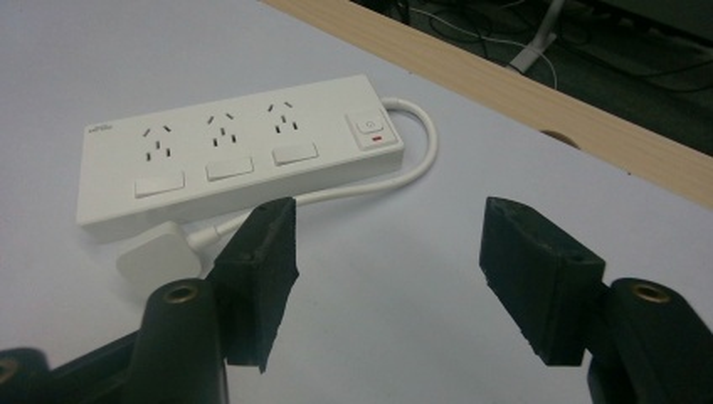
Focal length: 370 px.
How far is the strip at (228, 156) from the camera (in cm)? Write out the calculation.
Physical size ≈ 21.0 cm
Endpoints: (80, 187), (391, 124)
Apparent size = sqrt((391 - 80)^2 + (187 - 124)^2) = 317 px
Depth = focal length * physical size / apparent size = 370 * 21.0 / 317 = 24.5 cm
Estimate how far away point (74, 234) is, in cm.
23.6
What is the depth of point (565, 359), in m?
0.073
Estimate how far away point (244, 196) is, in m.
0.242
